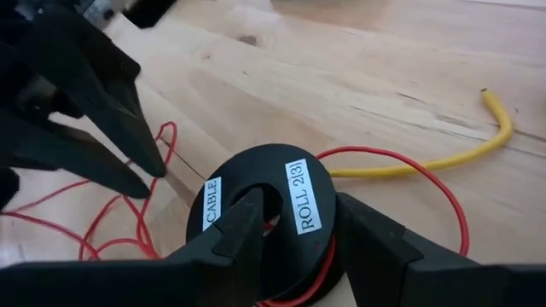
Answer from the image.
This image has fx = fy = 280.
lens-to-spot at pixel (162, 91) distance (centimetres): 26.6
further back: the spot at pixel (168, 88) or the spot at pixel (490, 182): spot at pixel (168, 88)
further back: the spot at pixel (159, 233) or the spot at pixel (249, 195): spot at pixel (159, 233)
